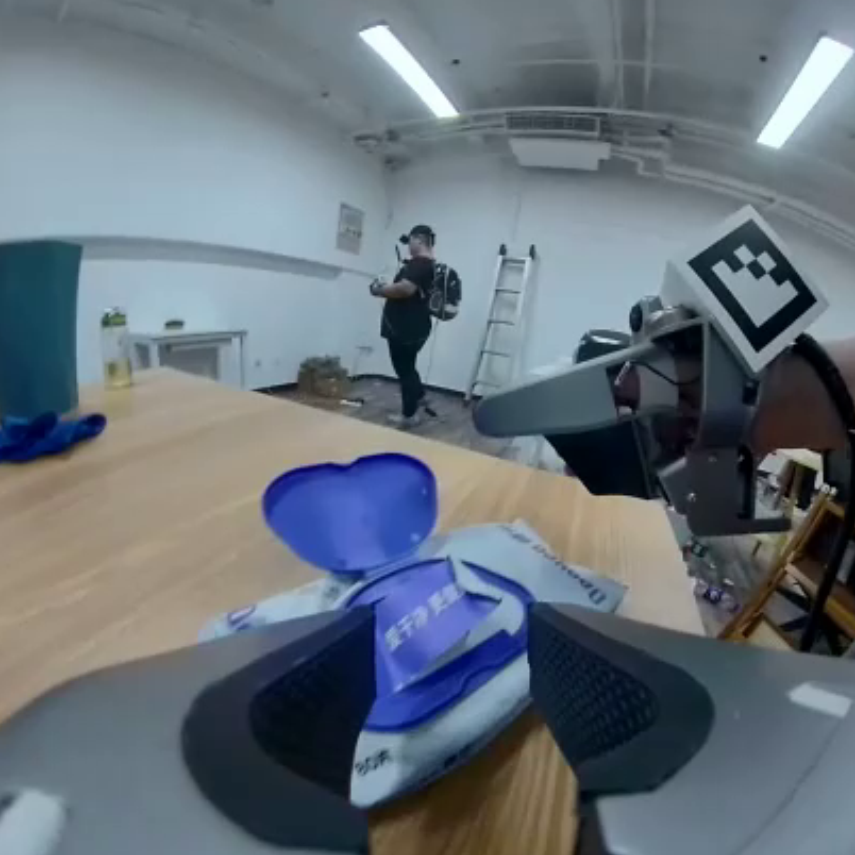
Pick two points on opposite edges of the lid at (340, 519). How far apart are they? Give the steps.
True size ~ 9.7 cm
Edge pixels: (274, 531), (437, 503)
Size in pixels = sqrt((437 - 274)**2 + (531 - 503)**2) = 165 px
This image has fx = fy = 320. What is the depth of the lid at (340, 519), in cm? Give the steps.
Depth = focal length * true size / size in pixels = 320 * 9.7 / 165 = 18.8 cm
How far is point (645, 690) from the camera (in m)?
0.05
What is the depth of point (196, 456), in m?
0.31
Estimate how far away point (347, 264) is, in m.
3.53
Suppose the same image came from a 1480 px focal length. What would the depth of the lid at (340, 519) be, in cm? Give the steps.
Depth = focal length * true size / size in pixels = 1480 * 9.7 / 165 = 87.0 cm
